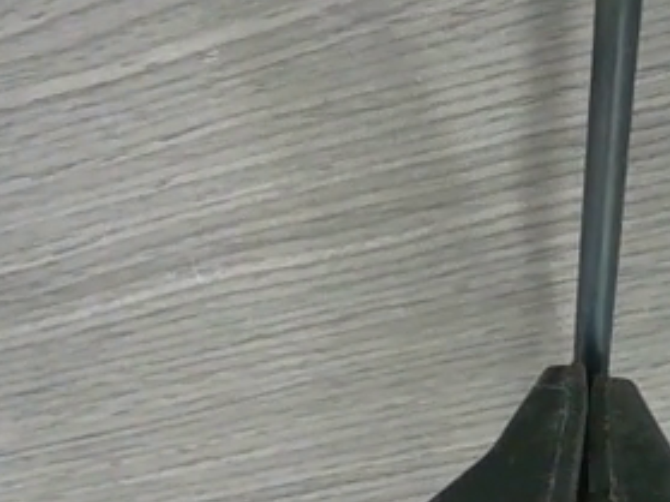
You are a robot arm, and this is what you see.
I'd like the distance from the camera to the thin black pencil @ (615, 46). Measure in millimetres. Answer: I'd estimate 141 mm.
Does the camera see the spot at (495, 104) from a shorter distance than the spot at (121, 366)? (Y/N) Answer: Y
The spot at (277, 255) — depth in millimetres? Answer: Roughly 177 mm.
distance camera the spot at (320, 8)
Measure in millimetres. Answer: The camera is 161 mm from the spot at (320, 8).
